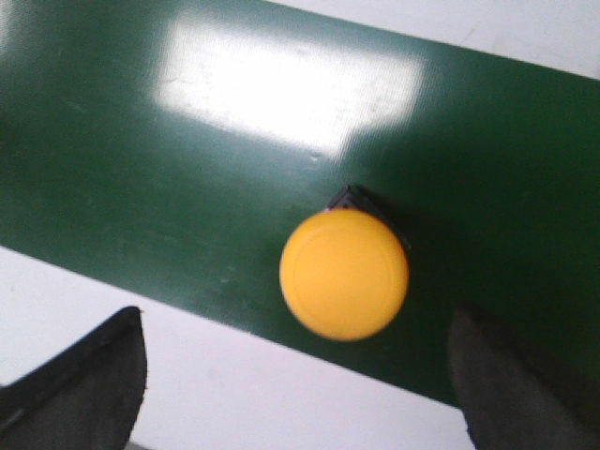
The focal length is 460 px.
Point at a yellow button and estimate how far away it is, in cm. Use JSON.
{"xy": [342, 266], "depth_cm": 13.7}
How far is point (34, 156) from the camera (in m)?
0.236
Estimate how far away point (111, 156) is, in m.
0.227
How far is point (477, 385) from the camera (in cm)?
10.2
